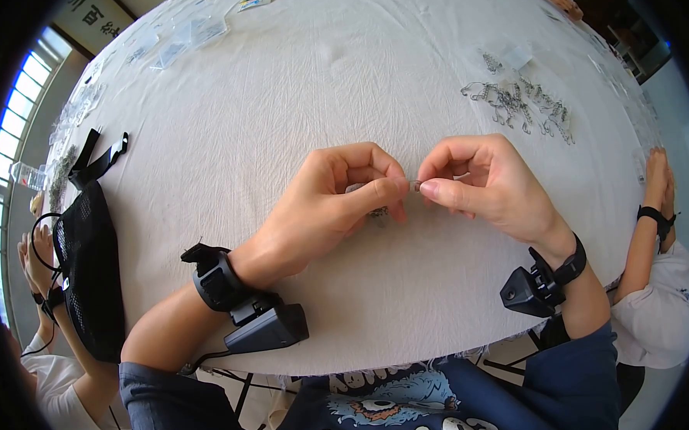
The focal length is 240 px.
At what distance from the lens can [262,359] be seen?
18.0cm

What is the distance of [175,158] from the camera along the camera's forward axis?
8.82 inches

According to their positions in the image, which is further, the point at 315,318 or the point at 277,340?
the point at 315,318

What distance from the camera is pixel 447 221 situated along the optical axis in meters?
0.200

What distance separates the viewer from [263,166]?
0.215 metres

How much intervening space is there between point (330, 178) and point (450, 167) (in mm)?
97

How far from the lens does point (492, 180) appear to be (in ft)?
0.453

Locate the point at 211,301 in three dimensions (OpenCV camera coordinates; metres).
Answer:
(-0.093, 0.059, 0.139)

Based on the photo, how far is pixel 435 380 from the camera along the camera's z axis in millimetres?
252

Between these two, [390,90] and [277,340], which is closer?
[277,340]

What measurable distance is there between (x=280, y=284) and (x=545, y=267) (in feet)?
0.743

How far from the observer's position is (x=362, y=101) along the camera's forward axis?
0.225 meters

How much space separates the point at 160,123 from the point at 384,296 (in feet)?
1.155

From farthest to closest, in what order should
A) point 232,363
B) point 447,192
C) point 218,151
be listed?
point 218,151, point 232,363, point 447,192

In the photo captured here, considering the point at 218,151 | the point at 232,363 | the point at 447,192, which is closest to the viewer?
the point at 447,192

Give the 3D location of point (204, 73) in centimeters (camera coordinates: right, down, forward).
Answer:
(-19.9, -20.3, 24.9)

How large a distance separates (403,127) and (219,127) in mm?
200

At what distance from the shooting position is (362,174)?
17.6 centimetres

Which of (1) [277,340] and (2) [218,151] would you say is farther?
(2) [218,151]

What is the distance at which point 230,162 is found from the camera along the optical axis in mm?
218

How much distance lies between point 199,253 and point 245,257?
4.0cm

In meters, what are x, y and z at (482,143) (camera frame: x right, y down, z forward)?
(0.092, -0.049, 0.135)

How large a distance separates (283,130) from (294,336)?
0.186 m
